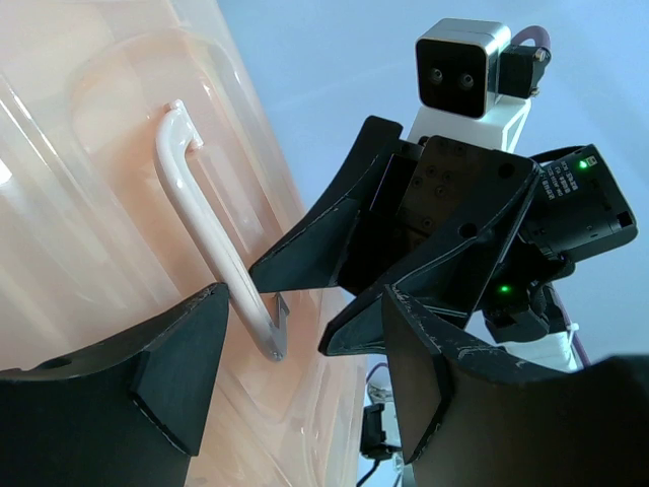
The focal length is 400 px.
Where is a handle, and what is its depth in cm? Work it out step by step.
Location: (176, 137)
Edges: (161, 122), (281, 358)
Size in pixels = √((281 − 161)² + (358 − 122)²) = 265 px
Actual size ≈ 10.8 cm
Distance = focal length × actual size ÷ size in pixels = 400 × 10.8 ÷ 265 = 16.3 cm
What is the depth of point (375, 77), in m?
0.656
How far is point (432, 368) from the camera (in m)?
0.081
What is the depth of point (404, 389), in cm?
10.8
